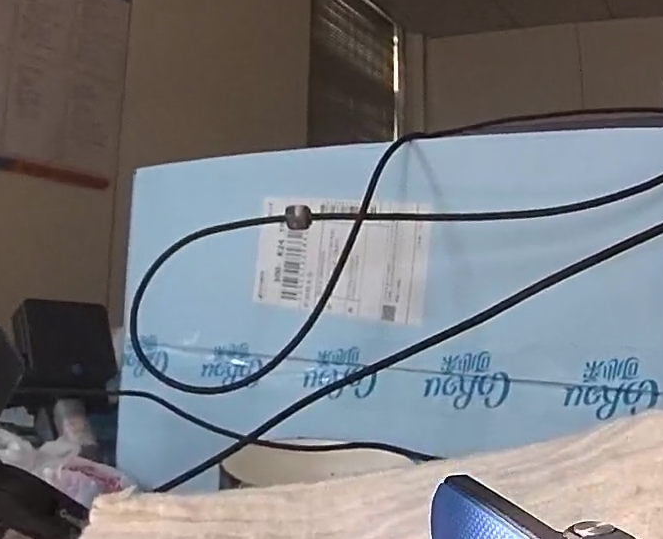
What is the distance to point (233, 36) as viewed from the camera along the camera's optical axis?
2.987m

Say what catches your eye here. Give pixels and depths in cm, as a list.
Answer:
- white barcode shipping label (387, 268): 46.0 cm

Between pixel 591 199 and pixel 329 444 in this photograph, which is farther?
pixel 329 444

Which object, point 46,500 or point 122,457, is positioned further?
point 122,457

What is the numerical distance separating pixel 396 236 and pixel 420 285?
0.112 feet

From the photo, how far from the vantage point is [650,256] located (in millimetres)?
372

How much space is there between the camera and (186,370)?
53.0cm

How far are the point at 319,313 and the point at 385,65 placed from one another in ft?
13.029

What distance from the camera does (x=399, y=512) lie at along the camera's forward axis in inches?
9.62

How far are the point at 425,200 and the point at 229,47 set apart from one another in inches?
106.75

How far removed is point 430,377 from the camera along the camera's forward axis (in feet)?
1.439

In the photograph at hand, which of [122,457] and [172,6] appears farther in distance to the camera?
[172,6]

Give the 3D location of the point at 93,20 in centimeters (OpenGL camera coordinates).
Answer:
(-76.9, 84.4, -230.8)

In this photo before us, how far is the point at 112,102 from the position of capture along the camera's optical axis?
240.2 cm

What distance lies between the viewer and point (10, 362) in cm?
32.8

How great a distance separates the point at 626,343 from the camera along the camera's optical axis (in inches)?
14.81

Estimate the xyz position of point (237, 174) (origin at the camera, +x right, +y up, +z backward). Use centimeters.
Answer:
(-6.5, 6.7, -51.8)

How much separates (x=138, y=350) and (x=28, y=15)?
1.907m
